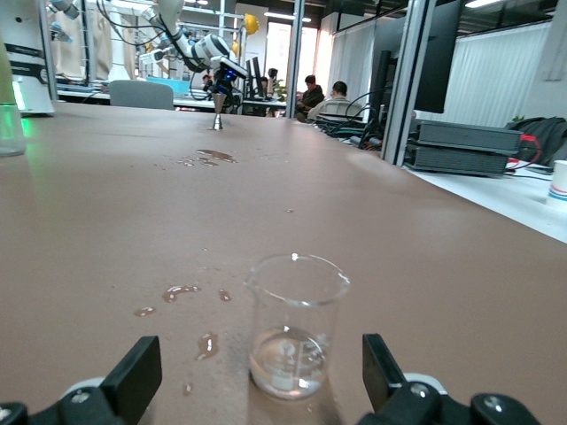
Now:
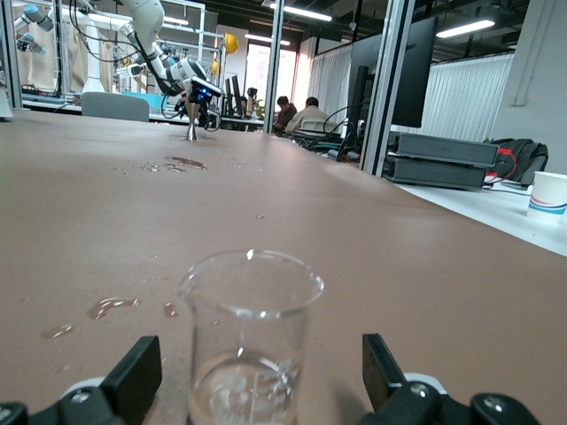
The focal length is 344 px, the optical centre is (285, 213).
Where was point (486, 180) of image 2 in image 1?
[508, 166]
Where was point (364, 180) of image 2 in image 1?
[385, 170]
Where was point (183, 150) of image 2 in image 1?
[212, 142]
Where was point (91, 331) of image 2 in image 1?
[168, 312]
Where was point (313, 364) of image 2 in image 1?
[339, 339]
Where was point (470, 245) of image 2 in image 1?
[483, 236]
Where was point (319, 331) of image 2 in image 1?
[344, 313]
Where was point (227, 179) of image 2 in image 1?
[256, 172]
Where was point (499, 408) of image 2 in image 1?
on the gripper
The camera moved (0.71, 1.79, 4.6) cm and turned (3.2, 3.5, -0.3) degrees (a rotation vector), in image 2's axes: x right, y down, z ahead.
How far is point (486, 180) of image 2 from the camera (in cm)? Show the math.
Match in image 1: (508, 166)
Lens distortion: small
Corrected for the turn = (508, 166) rotated by (-3.2, -3.5, 0.3) degrees = (478, 188)
Disparity in x = 478 − 486 = -8 px, too small to triangulate
Depth by eye ≈ 96.1 cm
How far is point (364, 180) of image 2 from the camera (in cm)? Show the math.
Match in image 1: (385, 170)
Lens distortion: small
Corrected for the turn = (385, 170) rotated by (-3.2, -3.5, 0.3) degrees = (362, 190)
Disparity in y = 190 − 180 = 10 px
Pixels from centre = 190 − 213 = -23 px
Depth = (focal length × move down − pixels from centre × move ahead) ÷ disparity = (344 × 1.79 − (-23) × 4.6) ÷ 10 = (615.76 − (-105.8)) ÷ 10 = 721.56 ÷ 10 = 72.2 cm
